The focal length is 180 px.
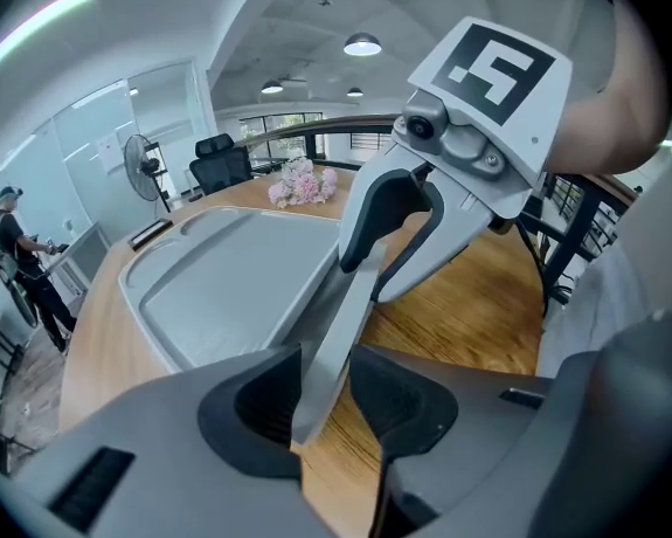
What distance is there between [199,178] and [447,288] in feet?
6.023

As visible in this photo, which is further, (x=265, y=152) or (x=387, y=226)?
(x=265, y=152)

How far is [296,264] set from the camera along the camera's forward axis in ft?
0.487

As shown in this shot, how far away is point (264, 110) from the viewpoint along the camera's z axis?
3821 millimetres

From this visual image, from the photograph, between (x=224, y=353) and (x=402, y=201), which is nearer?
(x=224, y=353)

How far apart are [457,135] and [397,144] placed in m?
0.048

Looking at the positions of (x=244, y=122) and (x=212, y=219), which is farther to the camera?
(x=244, y=122)

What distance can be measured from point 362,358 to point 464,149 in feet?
0.436

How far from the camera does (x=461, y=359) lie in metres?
0.158

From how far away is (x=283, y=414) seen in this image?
7.1 centimetres

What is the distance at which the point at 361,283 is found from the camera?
0.462ft

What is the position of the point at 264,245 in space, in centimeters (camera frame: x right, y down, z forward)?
(-7.4, -2.5, 17.4)

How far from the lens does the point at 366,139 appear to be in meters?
5.170

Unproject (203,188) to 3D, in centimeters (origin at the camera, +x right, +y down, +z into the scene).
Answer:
(-114.2, -69.8, 122.1)

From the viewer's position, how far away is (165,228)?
1.379 ft

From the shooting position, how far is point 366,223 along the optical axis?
0.139 metres

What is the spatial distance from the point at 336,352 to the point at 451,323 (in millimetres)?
162

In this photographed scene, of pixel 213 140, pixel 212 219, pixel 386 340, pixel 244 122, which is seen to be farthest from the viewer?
pixel 244 122

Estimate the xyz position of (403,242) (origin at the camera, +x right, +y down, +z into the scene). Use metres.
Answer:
(0.124, -0.047, 0.312)

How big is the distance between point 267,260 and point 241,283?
3.3cm

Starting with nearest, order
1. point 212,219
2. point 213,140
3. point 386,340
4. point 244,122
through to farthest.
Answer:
point 386,340 → point 212,219 → point 213,140 → point 244,122

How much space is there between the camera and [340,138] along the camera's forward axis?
521.4 cm

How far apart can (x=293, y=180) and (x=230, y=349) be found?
0.426 metres
